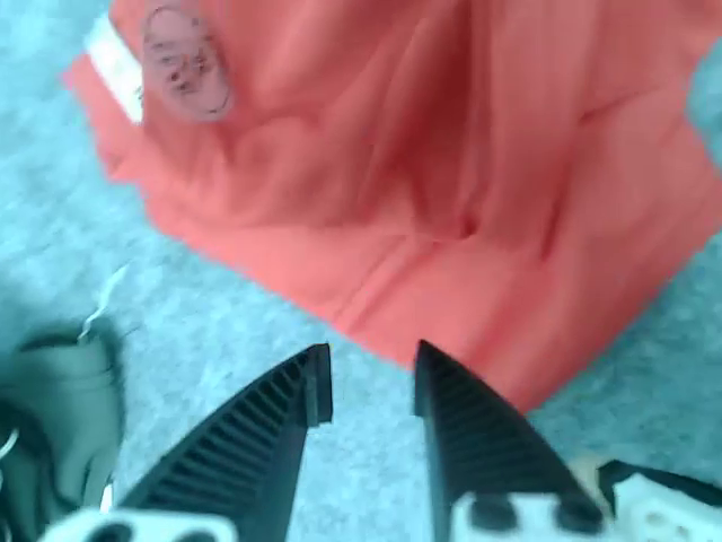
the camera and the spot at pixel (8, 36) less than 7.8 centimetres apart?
no

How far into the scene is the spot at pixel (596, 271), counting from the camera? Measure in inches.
approx. 6.7 inches

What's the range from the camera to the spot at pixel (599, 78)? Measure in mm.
approx. 157 millimetres

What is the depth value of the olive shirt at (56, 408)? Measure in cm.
approx. 20.1 centimetres

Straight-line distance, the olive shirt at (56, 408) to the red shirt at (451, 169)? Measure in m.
approx. 0.177 metres

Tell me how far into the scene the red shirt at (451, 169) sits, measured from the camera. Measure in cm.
approx. 17.1 centimetres

